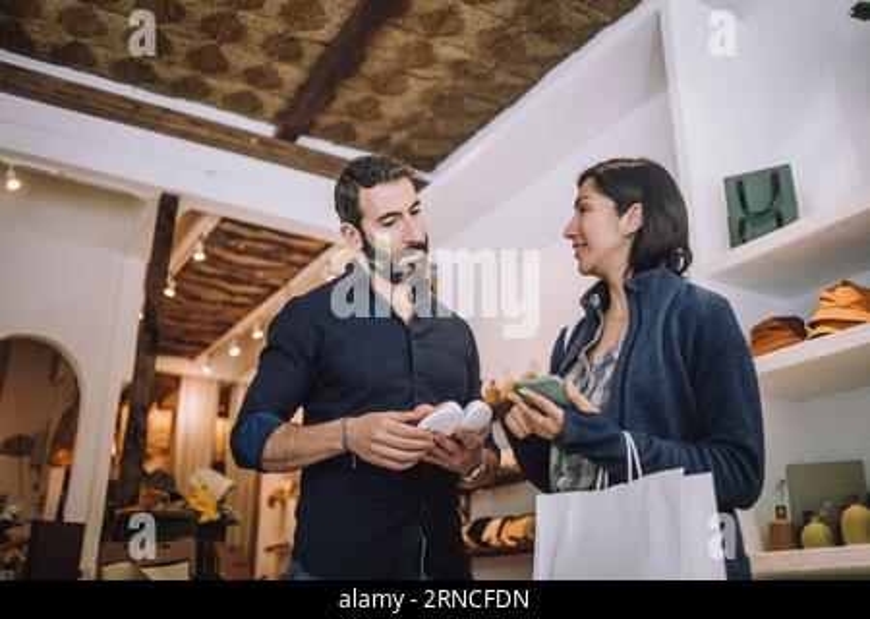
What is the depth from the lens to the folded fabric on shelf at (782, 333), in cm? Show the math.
Opposite edges: (749, 342), (805, 323)
Physical span across the line of sight ≈ 18.5 cm
Apparent span = √((805 - 749)² + (342 - 323)²) = 59 px
Focal length ≈ 790 px
Distance = focal length · physical span / apparent span = 790 · 18.5 / 59 = 247.7 cm
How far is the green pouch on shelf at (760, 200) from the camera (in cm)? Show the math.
Opposite edges: (726, 212), (797, 197)
Physical span across the line of sight ≈ 24.4 cm
Apparent span = √((797 - 726)² + (212 - 197)²) = 73 px
Distance = focal length · physical span / apparent span = 790 · 24.4 / 73 = 264.1 cm
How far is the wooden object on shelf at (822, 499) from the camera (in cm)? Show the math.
Opposite edges: (839, 460), (839, 542)
Physical span across the line of sight ≈ 25.4 cm
Apparent span = 542 - 460 = 82 px
Distance = focal length · physical span / apparent span = 790 · 25.4 / 82 = 244.7 cm
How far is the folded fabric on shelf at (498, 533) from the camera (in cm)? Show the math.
Opposite edges: (463, 537), (533, 531)
Physical span across the line of sight ≈ 35.7 cm
Apparent span = √((533 - 463)² + (537 - 531)²) = 70 px
Distance = focal length · physical span / apparent span = 790 · 35.7 / 70 = 402.9 cm
